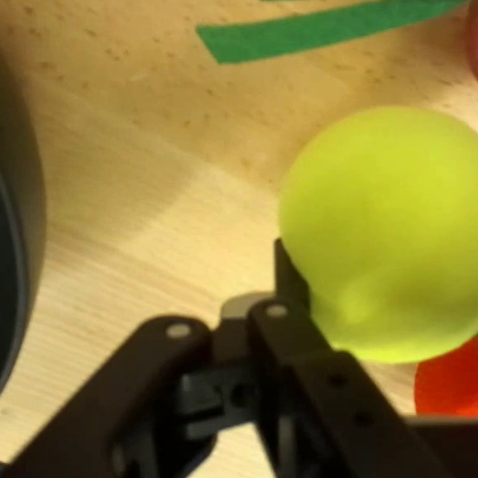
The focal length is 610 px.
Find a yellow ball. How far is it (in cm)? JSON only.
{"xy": [401, 226], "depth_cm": 13.5}
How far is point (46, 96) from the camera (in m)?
0.181
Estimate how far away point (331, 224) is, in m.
0.142
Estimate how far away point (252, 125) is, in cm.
18.6
